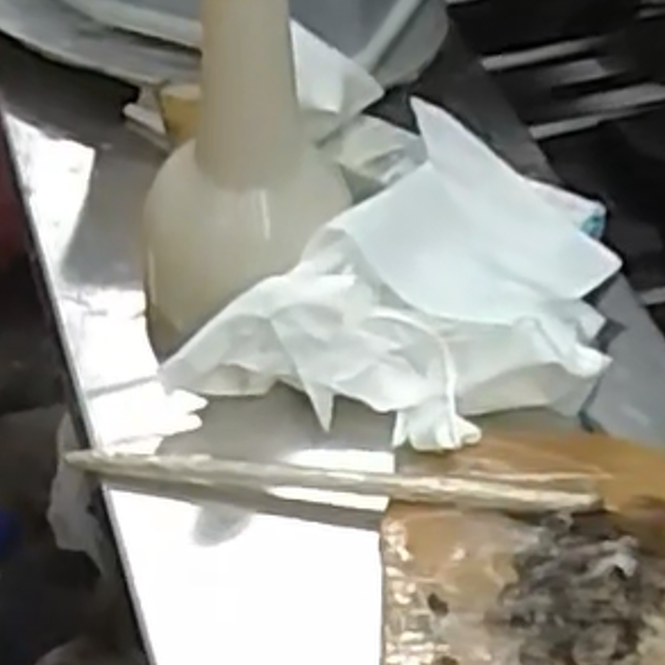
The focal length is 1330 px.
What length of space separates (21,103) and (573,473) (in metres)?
0.34

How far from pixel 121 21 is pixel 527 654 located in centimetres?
40.6

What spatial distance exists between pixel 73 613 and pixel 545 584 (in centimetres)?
46.2

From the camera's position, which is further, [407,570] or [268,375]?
[268,375]

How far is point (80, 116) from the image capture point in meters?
0.66

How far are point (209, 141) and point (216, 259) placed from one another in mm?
56

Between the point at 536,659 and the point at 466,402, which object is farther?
the point at 466,402

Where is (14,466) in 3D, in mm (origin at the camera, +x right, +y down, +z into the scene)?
(-247, 104, 1020)

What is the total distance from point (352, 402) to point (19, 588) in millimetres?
407

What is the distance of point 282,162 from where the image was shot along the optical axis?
0.58m

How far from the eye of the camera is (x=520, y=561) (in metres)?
0.47

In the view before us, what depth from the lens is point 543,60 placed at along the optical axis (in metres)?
0.76

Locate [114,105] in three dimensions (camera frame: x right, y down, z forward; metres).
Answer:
(-0.106, -0.110, 0.654)

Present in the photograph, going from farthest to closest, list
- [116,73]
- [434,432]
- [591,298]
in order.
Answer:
[116,73] > [591,298] > [434,432]

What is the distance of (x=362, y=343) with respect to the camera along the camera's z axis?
518 mm

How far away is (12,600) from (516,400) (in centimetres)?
44.9

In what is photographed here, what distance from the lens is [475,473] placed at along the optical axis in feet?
1.63

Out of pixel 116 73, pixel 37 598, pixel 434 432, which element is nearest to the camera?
pixel 434 432

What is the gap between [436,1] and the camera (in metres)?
0.71

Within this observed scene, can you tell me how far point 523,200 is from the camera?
0.58 meters

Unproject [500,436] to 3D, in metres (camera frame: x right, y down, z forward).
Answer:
(0.065, 0.040, 0.515)

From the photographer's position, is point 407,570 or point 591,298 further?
point 591,298

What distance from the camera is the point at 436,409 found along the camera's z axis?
513 mm
